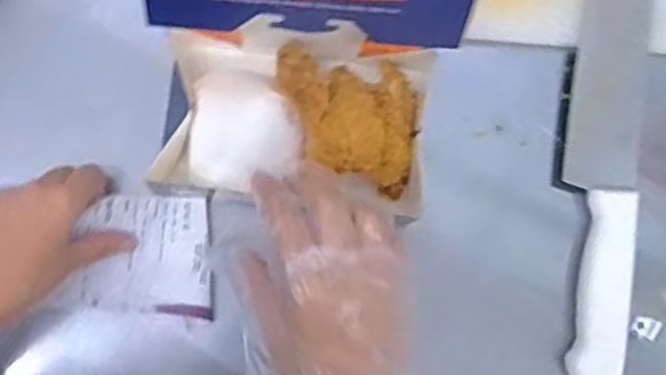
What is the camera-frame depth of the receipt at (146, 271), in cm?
48.5
